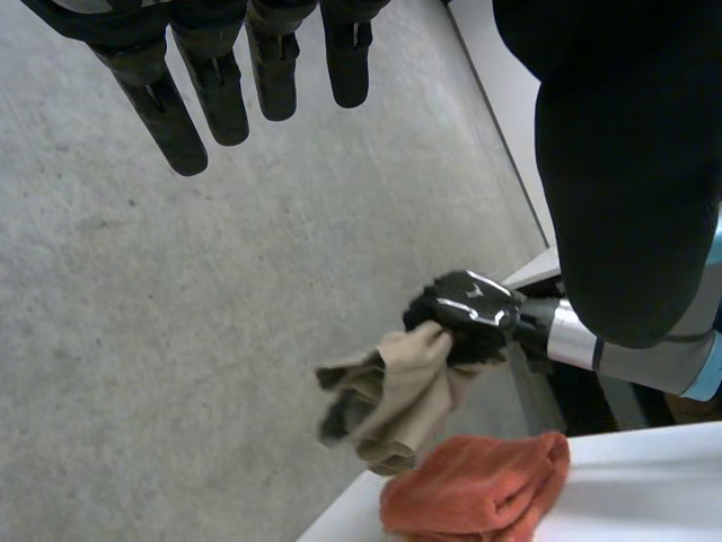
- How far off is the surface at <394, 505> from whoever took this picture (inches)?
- The depth is 22.9 in.
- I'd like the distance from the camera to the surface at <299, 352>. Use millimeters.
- Roughly 852 mm from the viewpoint.
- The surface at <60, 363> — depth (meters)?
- I'd say 0.542 m.
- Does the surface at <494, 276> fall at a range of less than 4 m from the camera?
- Yes
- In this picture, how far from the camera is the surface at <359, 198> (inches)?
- Roughly 46.8 in.
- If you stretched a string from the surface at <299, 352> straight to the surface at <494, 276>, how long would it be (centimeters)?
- About 115.1 cm apart.
